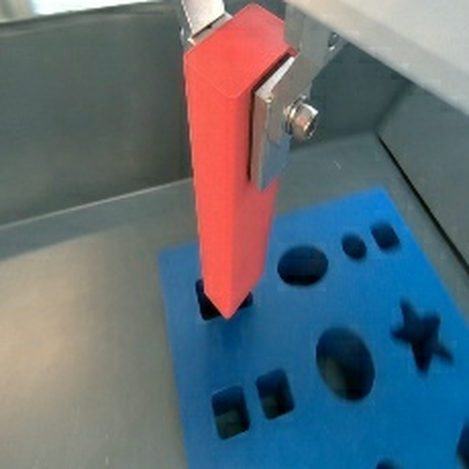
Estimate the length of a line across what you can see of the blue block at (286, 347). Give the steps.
Physical size ≈ 22.8 cm
Endpoints: (173, 362), (465, 325)
Apparent size = sqrt((465 - 173)^2 + (362 - 325)^2) = 294 px
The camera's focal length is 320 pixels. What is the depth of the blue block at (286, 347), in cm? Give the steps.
Distance = focal length * physical size / apparent size = 320 * 22.8 / 294 = 24.8 cm
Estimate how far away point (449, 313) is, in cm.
25.4
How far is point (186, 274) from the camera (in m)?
0.266
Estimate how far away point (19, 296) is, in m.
0.306
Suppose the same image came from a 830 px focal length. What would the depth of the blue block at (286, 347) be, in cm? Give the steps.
Distance = focal length * physical size / apparent size = 830 * 22.8 / 294 = 64.4 cm
